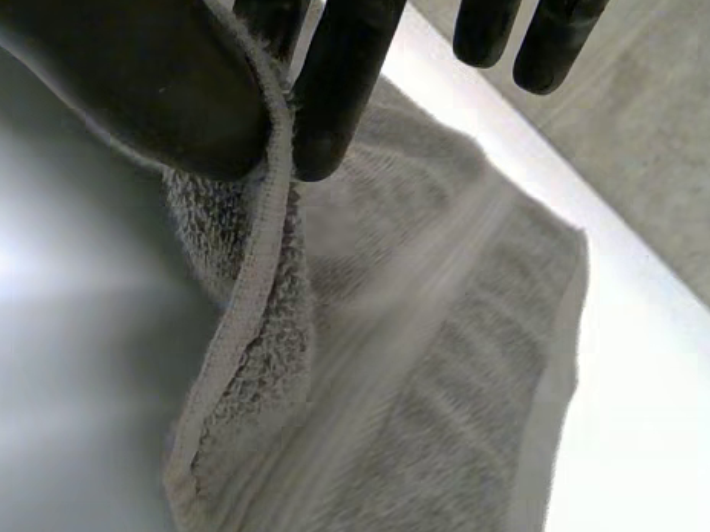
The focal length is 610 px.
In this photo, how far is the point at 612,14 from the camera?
0.645m

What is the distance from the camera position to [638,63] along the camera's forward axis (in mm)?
635

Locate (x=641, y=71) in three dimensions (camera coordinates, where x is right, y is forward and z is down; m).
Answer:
(0.295, 0.635, -0.202)

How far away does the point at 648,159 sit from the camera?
63.9cm

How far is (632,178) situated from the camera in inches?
25.59

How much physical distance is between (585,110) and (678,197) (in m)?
0.132

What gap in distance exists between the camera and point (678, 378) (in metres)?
0.458

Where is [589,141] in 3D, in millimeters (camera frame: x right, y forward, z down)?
(255, 673, -137)

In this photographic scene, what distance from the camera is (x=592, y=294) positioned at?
1.515 feet

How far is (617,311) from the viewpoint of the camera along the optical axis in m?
0.470

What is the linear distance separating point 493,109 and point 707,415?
0.363 metres

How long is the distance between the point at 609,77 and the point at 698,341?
0.289 meters

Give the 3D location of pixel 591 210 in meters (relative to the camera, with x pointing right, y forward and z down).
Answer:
(0.232, 0.615, -0.056)

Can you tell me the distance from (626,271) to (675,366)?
0.106 m

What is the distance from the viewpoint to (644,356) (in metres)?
0.446

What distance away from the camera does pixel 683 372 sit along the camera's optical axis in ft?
1.551
